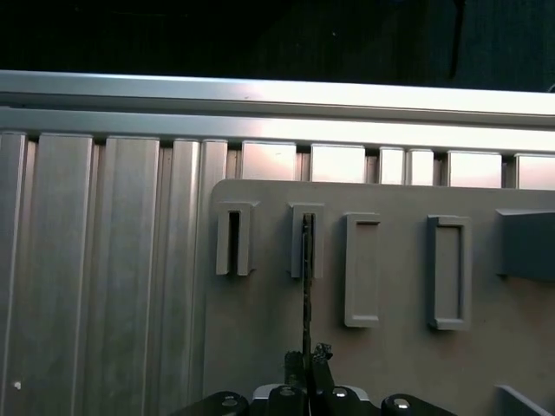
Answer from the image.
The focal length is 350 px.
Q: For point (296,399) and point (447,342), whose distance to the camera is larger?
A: point (447,342)
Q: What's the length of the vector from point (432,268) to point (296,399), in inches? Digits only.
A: 4.3
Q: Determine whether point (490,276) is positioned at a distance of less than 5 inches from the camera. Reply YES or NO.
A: NO
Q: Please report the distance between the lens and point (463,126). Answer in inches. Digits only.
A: 7.8
